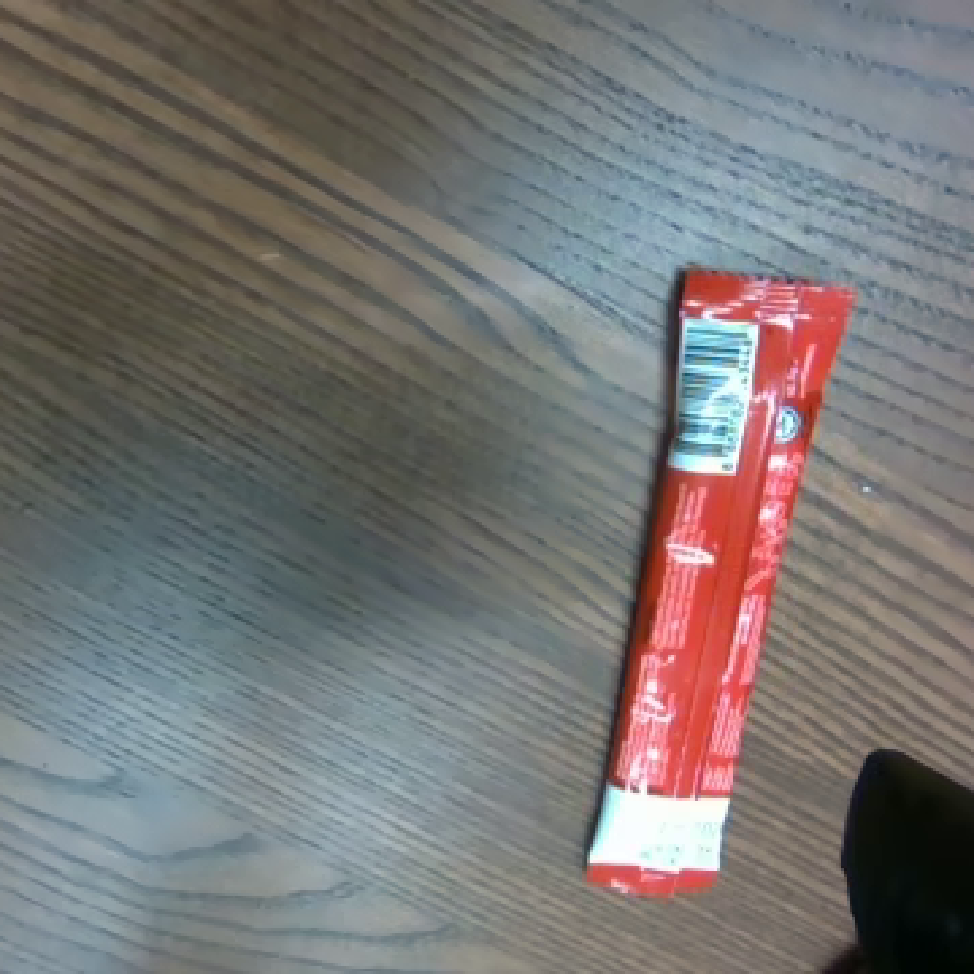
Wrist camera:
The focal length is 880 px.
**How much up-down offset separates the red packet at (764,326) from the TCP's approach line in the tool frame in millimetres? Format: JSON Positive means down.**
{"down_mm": -21}

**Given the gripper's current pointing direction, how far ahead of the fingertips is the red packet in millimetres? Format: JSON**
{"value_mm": 112}

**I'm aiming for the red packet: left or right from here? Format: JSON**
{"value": "right"}

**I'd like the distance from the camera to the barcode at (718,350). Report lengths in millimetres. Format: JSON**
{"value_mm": 188}

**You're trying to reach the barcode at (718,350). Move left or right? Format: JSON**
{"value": "right"}

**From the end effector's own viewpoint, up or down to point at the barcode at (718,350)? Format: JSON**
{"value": "up"}

